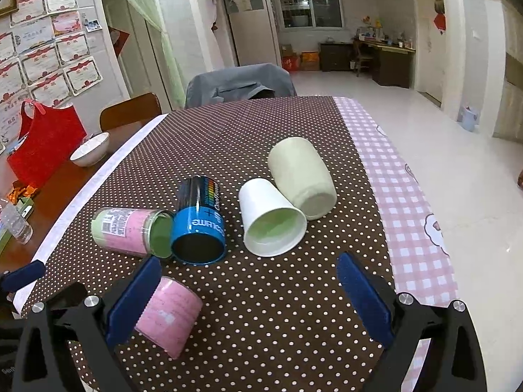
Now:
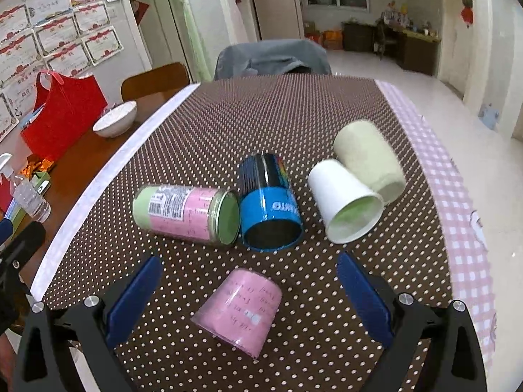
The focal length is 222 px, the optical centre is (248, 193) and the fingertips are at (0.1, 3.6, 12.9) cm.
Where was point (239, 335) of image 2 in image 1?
[155, 332]
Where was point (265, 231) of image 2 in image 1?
[188, 245]
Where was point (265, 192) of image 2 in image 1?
[190, 210]
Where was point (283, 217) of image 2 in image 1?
[200, 231]
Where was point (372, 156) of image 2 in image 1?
[298, 170]
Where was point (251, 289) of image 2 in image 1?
[167, 293]
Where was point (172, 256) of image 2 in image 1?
[123, 270]
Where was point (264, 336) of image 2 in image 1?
[181, 336]
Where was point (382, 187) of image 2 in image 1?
[305, 199]
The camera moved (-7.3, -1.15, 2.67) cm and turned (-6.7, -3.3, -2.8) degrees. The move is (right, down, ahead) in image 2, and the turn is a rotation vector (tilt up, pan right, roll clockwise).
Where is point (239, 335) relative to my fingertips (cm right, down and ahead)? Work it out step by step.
In image 1: (155, 332)
Lens distortion: too large to triangulate
Estimated depth: about 14.4 cm
Right of the camera: about -0.6 cm
Down from the camera: about 10.9 cm
Offset = (right, down, depth) - fingertips = (-0.6, 10.9, 14.4) - (0.1, 3.6, 12.9) = (-0.7, 7.3, 1.5) cm
Is that point where the fingertips would close? no
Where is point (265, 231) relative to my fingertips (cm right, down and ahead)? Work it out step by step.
In image 1: (188, 245)
Lens distortion: small
Without the rotation = (188, 245) rotated by (6.7, 3.3, 2.8) degrees = (201, 215)
Shift in x = 201 - 265 = -64 px
Pixels from centre = 201 - 248 = -47 px
Depth = (focal length * move right - pixels from centre * move ahead) / shift = (222 * (-7.3) - (-47) * 2.67) / (-64) = (-1620.6 - (-125.49)) / (-64) = -1495.11 / (-64) = 23.4 cm
Right of the camera = (x - centre x) * depth / focal length = (265 - 248) * 23.4 / 222 = 1.8 cm
Down from the camera = (y - centre y) * depth / focal length = (231 - 193) * 23.4 / 222 = 4.0 cm
Offset = (right, down, depth) - fingertips = (1.8, 4.0, 23.4) - (0.1, 3.6, 12.9) = (1.7, 0.4, 10.5) cm
Is that point where the fingertips would close? no
